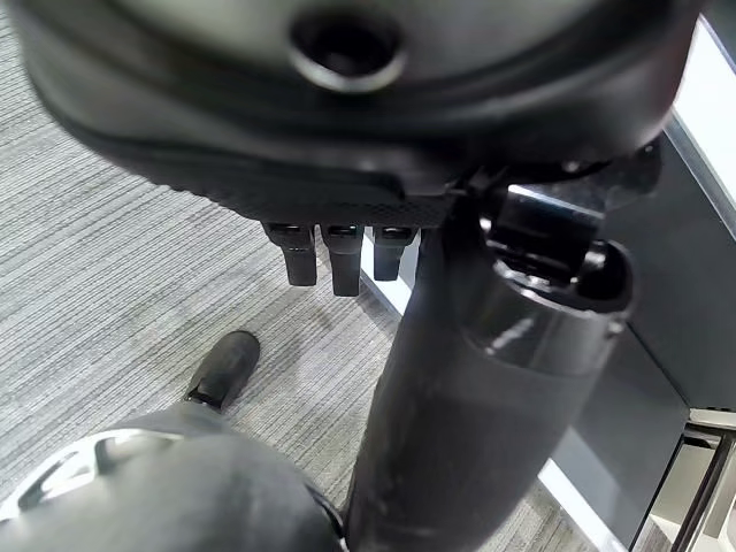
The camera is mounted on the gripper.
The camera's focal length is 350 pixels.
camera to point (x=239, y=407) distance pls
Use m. 0.567 meters
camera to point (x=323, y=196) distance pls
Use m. 0.069 meters
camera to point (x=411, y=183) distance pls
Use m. 0.063 meters
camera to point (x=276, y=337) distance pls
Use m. 0.600 meters
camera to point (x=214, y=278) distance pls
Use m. 0.579 meters
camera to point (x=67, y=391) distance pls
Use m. 0.499 meters
